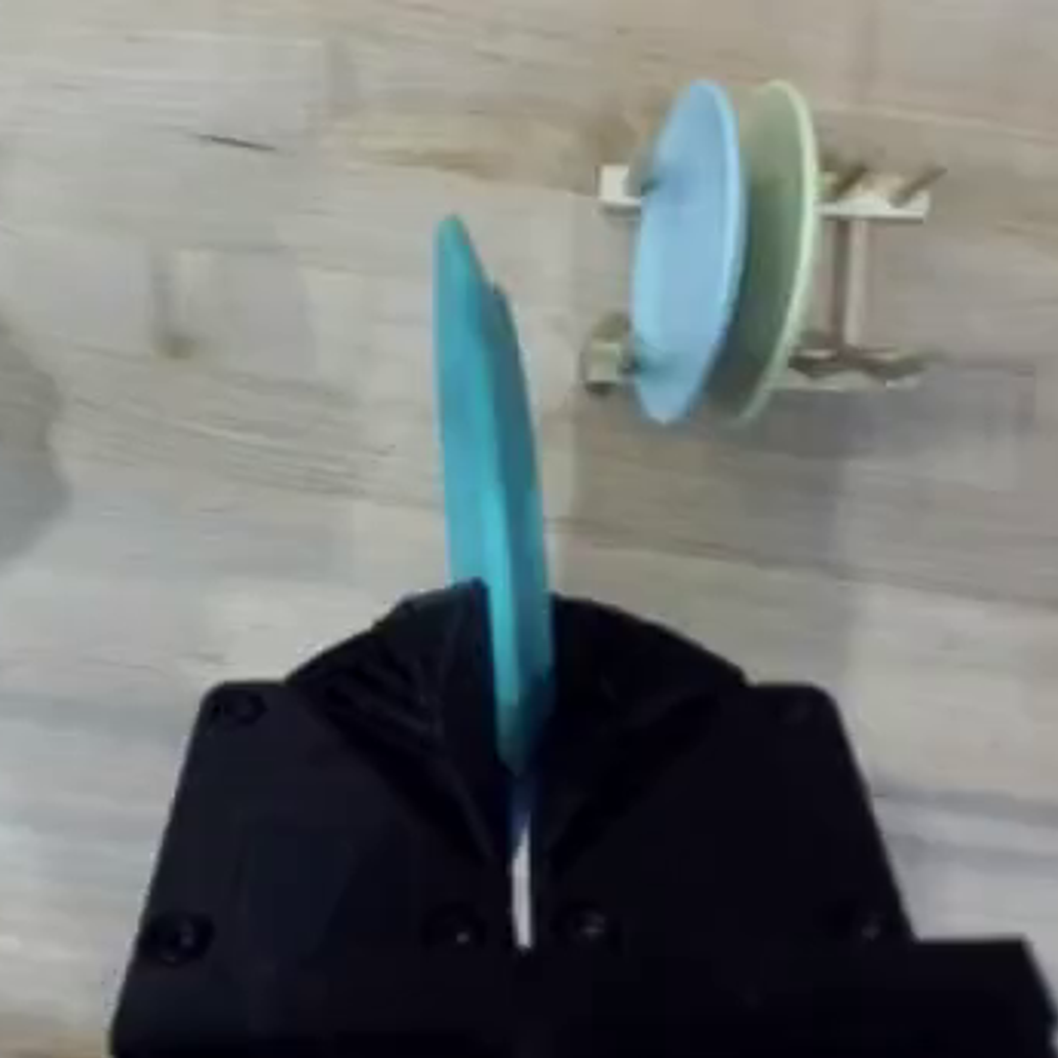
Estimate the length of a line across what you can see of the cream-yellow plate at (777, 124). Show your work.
Physical size ≈ 10.4 cm
Edge pixels: (754, 416), (787, 84)
Size in the image = √((787 - 754)² + (416 - 84)²) = 334 px
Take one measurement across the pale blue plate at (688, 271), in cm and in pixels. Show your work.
Physical size ≈ 10.8 cm
Edge pixels: (671, 422), (708, 84)
Size in the image = √((708 - 671)² + (422 - 84)²) = 340 px
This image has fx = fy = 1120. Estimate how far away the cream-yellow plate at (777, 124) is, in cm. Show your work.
Distance = focal length · physical size / size in the image = 1120 · 10.4 / 334 = 34.9 cm
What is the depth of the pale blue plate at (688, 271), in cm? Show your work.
Distance = focal length · physical size / size in the image = 1120 · 10.8 / 340 = 35.6 cm
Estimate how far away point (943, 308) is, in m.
0.447
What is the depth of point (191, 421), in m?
0.463
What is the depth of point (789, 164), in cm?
34.2
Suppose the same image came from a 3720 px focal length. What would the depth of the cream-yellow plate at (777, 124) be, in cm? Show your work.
Distance = focal length · physical size / size in the image = 3720 · 10.4 / 334 = 115.8 cm
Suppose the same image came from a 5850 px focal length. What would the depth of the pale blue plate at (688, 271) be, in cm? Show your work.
Distance = focal length · physical size / size in the image = 5850 · 10.8 / 340 = 185.8 cm
